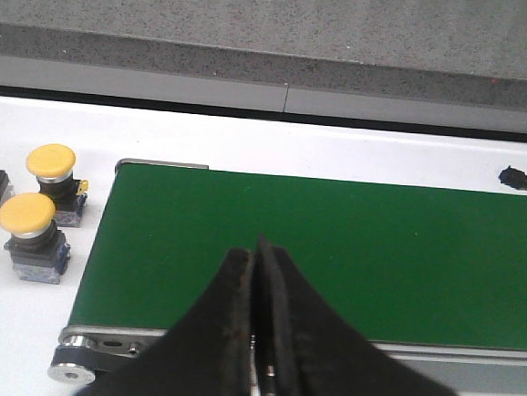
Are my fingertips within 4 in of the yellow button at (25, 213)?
No.
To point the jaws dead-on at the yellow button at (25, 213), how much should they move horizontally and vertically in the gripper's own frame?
Left by 6.4 in, then down by 2.7 in.
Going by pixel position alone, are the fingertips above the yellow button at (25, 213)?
No.
